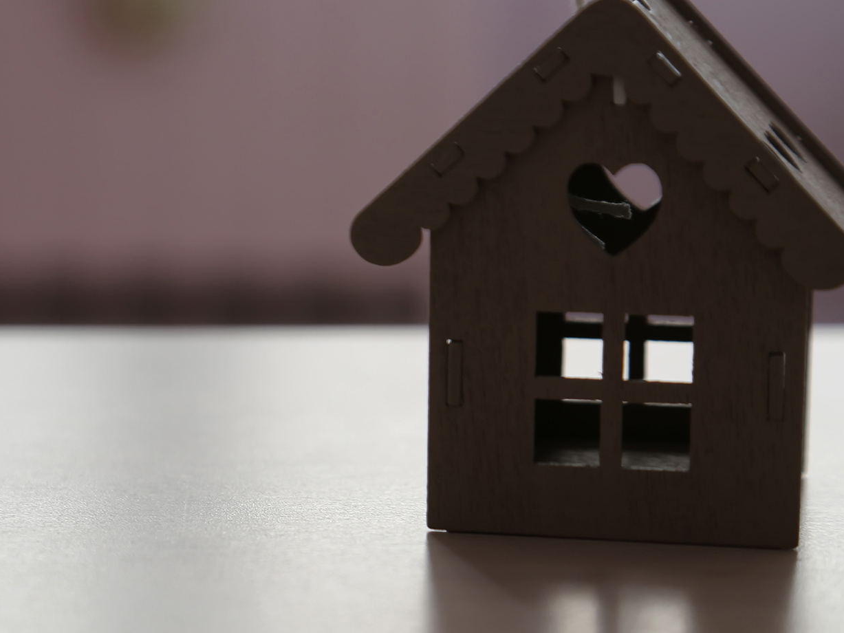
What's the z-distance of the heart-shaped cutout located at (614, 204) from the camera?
24.6 cm

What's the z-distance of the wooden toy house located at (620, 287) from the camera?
20.7 cm

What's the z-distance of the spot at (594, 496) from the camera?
21.1 cm

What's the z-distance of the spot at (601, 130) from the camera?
20.6 cm

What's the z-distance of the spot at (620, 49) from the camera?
20.2 cm

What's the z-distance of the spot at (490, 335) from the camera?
21.1 cm

